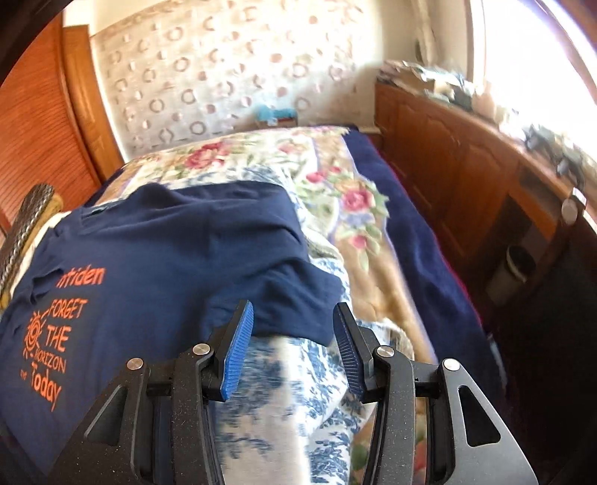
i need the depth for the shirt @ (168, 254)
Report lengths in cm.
Approximately 20.0 cm.
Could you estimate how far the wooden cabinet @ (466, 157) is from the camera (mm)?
Estimated at 788 mm.
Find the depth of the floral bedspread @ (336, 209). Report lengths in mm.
It's 664 mm away.
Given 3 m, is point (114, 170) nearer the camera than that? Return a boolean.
True
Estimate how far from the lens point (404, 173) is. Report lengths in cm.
The depth is 148.1 cm.
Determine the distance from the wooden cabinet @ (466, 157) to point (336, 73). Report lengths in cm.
Estimated: 125.7 cm.
